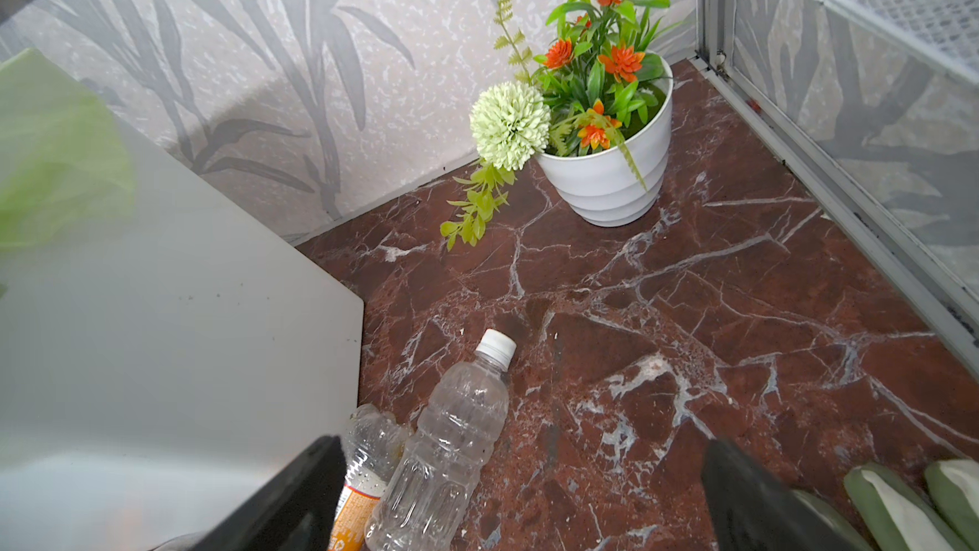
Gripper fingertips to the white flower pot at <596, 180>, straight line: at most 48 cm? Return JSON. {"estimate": true}
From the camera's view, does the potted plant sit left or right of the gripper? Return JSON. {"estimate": "right"}
